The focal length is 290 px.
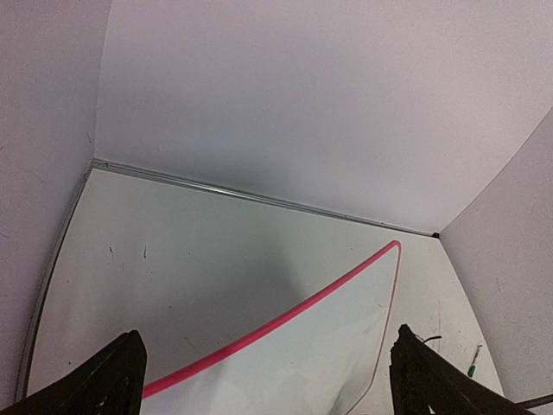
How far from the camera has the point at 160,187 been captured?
0.617m

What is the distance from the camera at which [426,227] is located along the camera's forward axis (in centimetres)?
95.1

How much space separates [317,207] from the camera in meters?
0.801

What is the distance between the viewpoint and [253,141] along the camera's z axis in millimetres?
628

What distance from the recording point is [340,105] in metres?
0.587

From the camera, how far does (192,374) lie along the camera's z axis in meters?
0.161

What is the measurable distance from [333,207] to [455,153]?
1.294 ft

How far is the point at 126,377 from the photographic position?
0.079 metres

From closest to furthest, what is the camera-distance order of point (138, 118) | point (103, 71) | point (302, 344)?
point (302, 344)
point (103, 71)
point (138, 118)

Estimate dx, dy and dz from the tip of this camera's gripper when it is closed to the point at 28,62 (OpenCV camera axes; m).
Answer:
(-0.272, -0.209, 0.136)

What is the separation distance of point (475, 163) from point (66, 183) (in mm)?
1061

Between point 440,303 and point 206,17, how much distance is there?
900mm

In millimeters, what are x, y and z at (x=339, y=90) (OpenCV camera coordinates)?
(143, -228, 561)

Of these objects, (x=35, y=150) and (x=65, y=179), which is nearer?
(x=35, y=150)

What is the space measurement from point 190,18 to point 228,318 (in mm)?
523

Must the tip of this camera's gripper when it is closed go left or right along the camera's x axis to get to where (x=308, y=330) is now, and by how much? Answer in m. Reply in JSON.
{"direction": "right", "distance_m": 0.034}

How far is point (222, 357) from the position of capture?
0.177m

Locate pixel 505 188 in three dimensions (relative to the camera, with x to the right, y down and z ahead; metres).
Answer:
(0.789, -0.047, 0.760)

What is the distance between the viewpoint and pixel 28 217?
1.052 feet

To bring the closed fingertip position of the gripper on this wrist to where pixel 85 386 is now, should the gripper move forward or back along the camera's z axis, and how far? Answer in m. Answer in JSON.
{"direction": "back", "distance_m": 0.038}

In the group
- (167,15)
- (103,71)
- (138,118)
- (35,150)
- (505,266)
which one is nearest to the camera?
(35,150)

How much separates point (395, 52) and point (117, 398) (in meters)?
0.643

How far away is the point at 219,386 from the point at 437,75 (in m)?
0.687

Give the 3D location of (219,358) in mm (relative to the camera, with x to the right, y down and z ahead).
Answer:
(-33, 104, 175)

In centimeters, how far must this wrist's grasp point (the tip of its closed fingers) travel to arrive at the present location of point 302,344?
16.8

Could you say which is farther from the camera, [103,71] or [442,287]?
[442,287]

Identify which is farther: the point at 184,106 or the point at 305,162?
the point at 305,162
